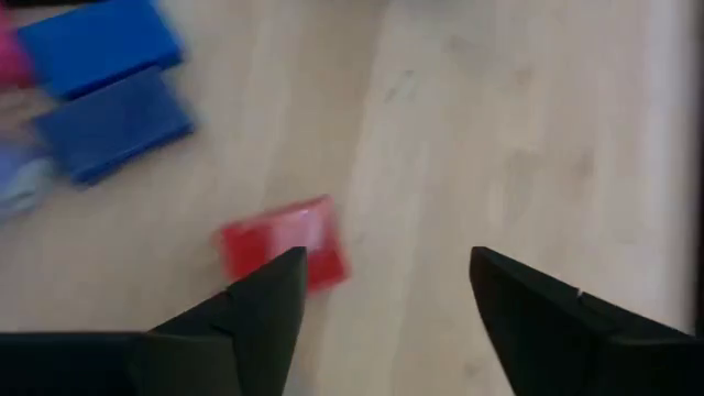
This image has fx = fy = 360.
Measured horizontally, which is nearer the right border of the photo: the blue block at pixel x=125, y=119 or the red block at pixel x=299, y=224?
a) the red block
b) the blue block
a)
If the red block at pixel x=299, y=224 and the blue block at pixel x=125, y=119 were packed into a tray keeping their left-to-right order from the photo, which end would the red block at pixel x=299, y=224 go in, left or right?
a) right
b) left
a)
